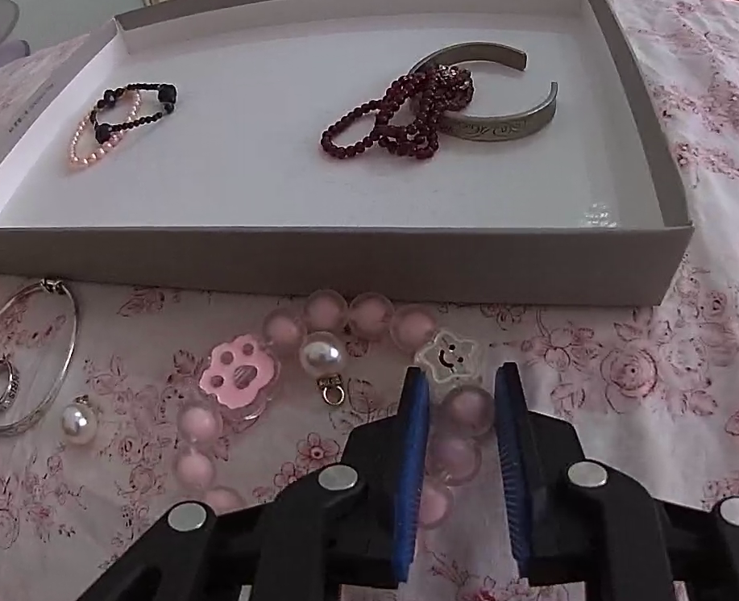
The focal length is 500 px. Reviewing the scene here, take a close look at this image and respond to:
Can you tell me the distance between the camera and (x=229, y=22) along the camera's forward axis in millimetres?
279

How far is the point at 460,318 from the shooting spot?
142 millimetres

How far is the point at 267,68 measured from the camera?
244 millimetres

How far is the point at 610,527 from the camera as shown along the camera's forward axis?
0.061 m

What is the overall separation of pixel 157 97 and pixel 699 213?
0.267 m

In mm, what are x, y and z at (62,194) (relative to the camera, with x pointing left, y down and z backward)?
(164, -50, -221)

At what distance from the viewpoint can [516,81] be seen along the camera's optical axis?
0.200 meters

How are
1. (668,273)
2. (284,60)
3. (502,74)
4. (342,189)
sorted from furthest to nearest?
1. (284,60)
2. (502,74)
3. (342,189)
4. (668,273)

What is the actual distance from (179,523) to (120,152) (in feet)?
0.706

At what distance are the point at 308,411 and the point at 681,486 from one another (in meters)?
0.101

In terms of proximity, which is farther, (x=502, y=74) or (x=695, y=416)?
(x=502, y=74)

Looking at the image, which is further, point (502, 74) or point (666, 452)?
point (502, 74)

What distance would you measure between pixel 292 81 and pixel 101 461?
190 millimetres

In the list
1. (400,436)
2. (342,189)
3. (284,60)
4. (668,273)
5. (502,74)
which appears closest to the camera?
(400,436)

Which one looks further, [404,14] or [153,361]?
[404,14]

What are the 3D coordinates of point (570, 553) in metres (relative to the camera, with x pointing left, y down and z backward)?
(-0.028, 0.038, -0.063)

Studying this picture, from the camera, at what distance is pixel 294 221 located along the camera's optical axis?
17.6 cm

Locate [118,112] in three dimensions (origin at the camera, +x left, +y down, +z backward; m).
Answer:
(0.154, -0.105, -0.255)

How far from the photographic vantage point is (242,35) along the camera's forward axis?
0.904 ft

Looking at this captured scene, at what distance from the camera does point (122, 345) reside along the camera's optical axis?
0.524 ft

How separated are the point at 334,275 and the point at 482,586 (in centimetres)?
9.0

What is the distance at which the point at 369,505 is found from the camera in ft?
0.256

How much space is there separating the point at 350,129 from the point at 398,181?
0.131 feet
